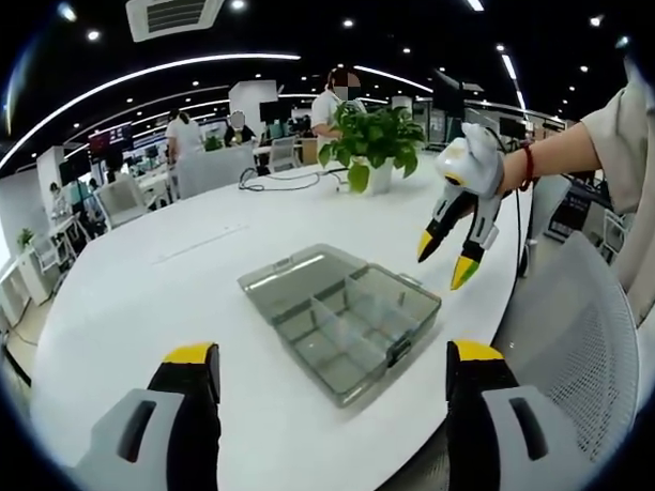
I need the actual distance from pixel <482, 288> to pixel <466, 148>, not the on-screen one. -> About 0.223 metres
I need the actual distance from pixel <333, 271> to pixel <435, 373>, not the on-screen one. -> About 0.197 metres
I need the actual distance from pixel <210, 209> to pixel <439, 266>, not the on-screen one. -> About 0.740 metres
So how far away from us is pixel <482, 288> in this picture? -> About 0.296 metres
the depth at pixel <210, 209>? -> About 0.730 metres
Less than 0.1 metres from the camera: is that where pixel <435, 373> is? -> No
